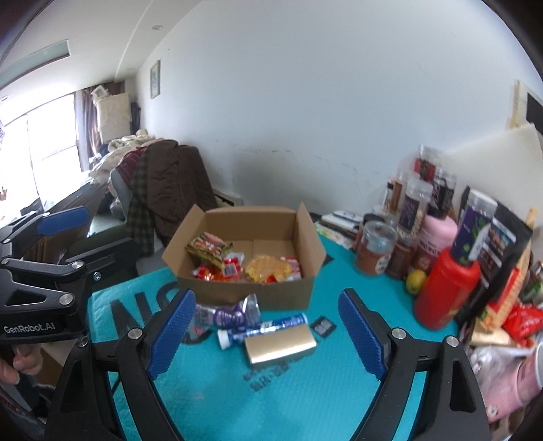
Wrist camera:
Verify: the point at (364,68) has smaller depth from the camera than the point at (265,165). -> Yes.
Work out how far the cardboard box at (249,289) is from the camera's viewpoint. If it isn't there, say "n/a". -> The cardboard box at (249,289) has a depth from the camera of 321 mm.
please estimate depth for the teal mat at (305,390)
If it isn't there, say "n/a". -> From the lens, the teal mat at (305,390) is about 233 mm away.
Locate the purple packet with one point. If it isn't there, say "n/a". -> (226,315)
